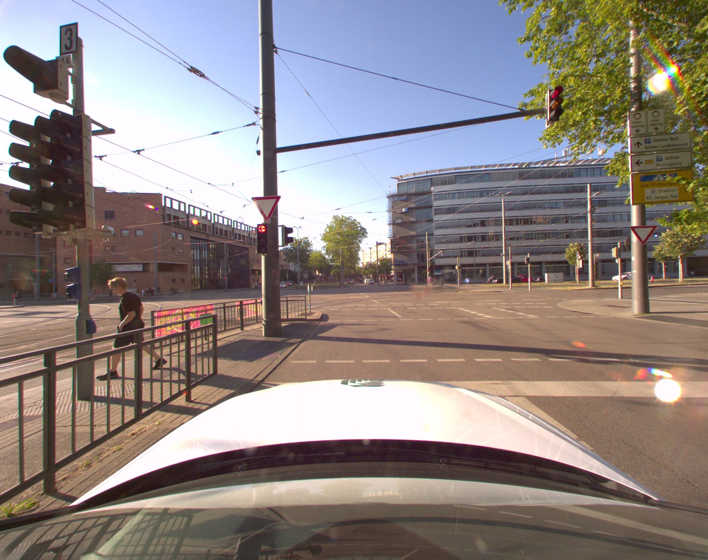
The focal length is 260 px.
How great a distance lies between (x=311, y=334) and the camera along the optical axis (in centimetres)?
782

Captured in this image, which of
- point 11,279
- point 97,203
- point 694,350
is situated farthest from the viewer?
point 11,279

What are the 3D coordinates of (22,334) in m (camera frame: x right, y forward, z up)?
(-12.18, 9.59, -2.02)

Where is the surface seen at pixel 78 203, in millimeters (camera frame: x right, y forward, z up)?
(-3382, 3191, 886)

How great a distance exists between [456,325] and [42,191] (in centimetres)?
924

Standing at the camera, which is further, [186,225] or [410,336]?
[186,225]

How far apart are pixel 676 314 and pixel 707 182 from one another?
14.8 feet

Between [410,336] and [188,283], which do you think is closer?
[410,336]

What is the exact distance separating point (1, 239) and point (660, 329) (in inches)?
3369

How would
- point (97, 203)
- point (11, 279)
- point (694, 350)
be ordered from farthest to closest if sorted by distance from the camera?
point (11, 279)
point (694, 350)
point (97, 203)

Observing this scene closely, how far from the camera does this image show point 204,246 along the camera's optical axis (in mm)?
64014

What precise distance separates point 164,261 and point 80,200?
62625mm

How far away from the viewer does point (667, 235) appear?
87.8 ft

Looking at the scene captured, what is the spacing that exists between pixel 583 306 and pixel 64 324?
24603 millimetres

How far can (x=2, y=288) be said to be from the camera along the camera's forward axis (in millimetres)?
51218

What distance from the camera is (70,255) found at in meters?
50.9

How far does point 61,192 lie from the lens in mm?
3547

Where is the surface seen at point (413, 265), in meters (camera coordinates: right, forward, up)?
(12.91, 62.86, 3.07)

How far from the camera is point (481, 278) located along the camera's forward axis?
59.3 meters

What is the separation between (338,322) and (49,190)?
7491 millimetres

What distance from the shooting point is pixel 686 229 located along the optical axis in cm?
1016

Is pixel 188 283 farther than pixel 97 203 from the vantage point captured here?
Yes

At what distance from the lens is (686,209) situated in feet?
33.5
